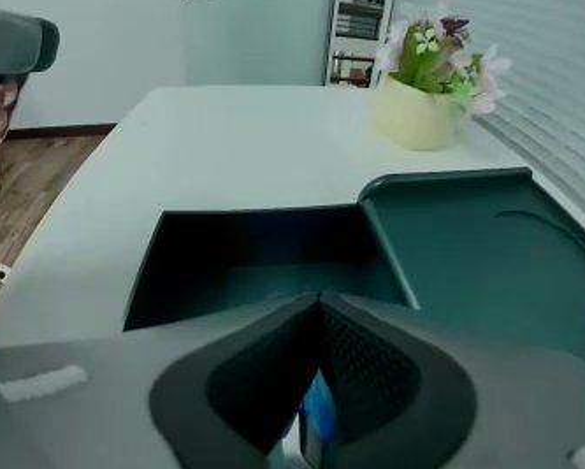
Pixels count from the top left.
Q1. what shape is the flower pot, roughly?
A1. rounded, like a short cylinder

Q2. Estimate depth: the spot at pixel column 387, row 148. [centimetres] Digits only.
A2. 32.1

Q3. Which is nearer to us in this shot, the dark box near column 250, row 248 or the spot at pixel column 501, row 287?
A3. spot at pixel column 501, row 287

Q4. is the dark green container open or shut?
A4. open

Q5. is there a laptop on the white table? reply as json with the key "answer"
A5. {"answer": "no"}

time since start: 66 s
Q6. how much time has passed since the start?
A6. 66 seconds have passed since the start.

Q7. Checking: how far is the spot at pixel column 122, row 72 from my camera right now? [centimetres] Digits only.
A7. 130.6

